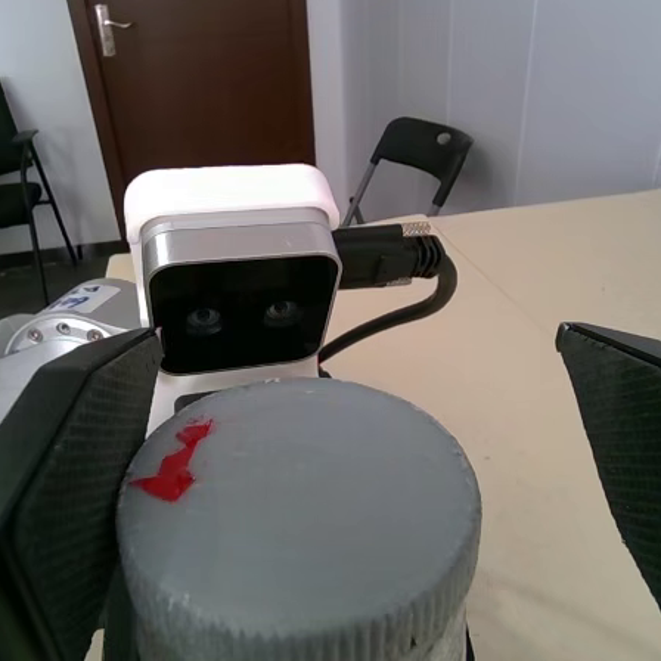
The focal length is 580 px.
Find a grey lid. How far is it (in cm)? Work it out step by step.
Location: (319, 539)
Endpoints: (118, 520), (480, 520)
Span in pixels = 480 − 118 = 362 px
Real span ≈ 4.6 cm
Distance from the camera = focal length × real span ÷ span in pixels = 580 × 4.6 ÷ 362 = 7.4 cm
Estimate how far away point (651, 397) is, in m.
0.075
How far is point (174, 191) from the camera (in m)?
0.128
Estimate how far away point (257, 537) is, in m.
0.069
